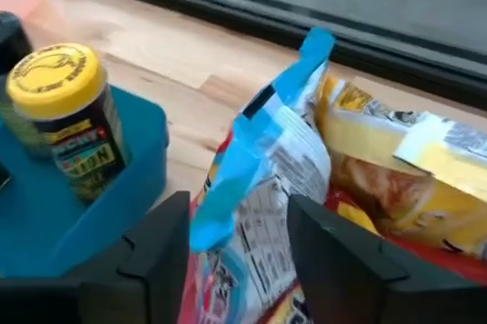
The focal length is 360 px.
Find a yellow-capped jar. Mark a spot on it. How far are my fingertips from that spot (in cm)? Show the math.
Where the fingertips would meet: at (243, 209), depth ≈ 10.9 cm
Yellow-capped jar: at (57, 83), depth ≈ 17.4 cm
Ahead = object depth - fingertip depth = 17.4 - 10.9 = 6.5 cm
Right of the fingertips ≈ -8.4 cm
Down from the fingertips ≈ -5.0 cm
Total distance = √(ahead² + right² + down²) = √(6.5² + (-8.4)² + (-5.0)²) = 11.7 cm
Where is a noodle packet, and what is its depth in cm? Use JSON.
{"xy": [271, 158], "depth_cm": 12.3}
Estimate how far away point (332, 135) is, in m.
0.139
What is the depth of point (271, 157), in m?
0.123
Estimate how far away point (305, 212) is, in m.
0.088
